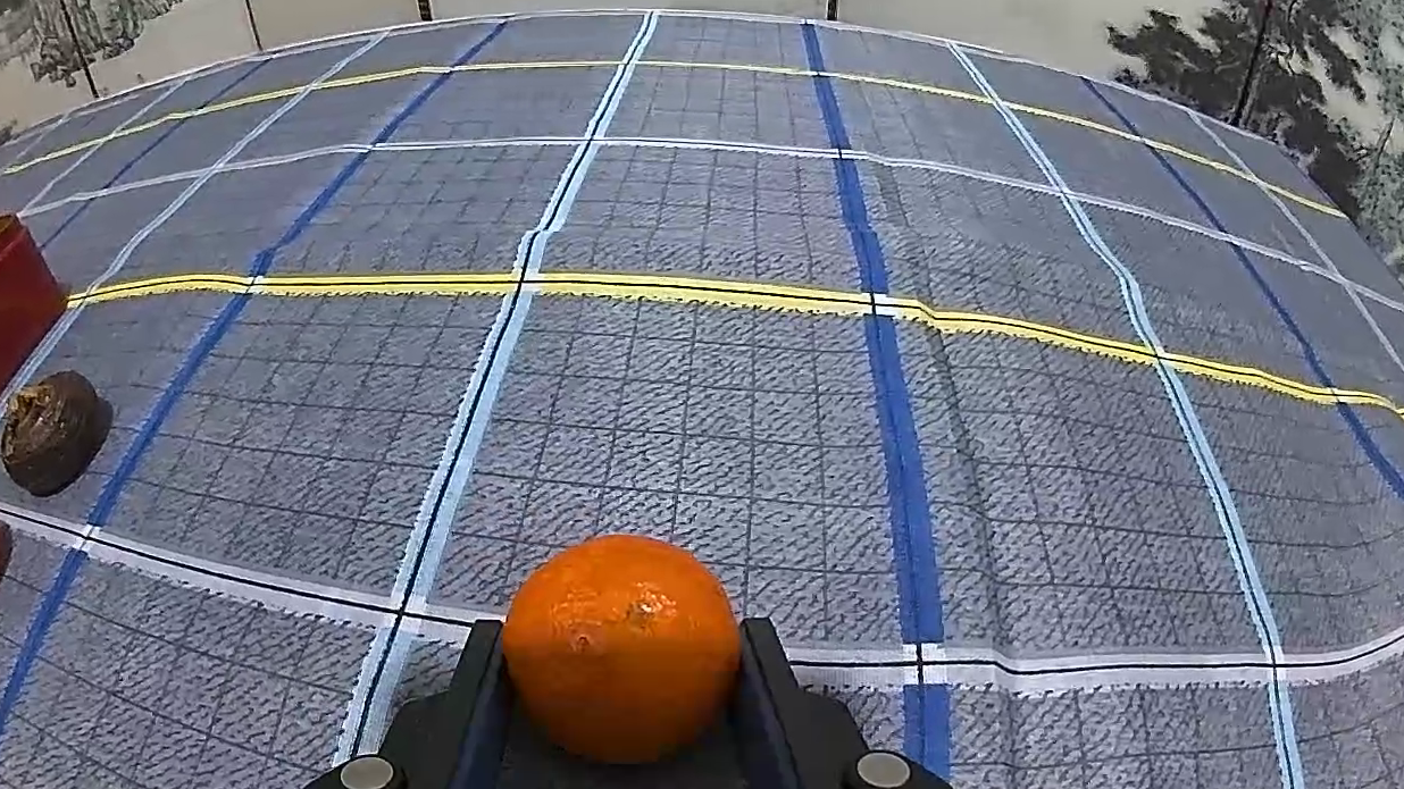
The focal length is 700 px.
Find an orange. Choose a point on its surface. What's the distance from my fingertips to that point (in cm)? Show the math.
Where the fingertips would meet: pixel (620, 654), depth ≈ 12.9 cm
Orange: pixel (623, 647), depth ≈ 10.0 cm
Forward = object depth - fingertip depth = 10.0 - 12.9 = -2.9 cm
Right of the fingertips ≈ 0.0 cm
Down from the fingertips ≈ -0.9 cm
Straight-line distance = √(forward² + right² + down²) = √((-2.9)² + 0.0² + (-0.9)²) = 3.0 cm
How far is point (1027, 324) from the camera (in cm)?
18.3
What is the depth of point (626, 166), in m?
0.252
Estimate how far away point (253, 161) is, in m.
0.298
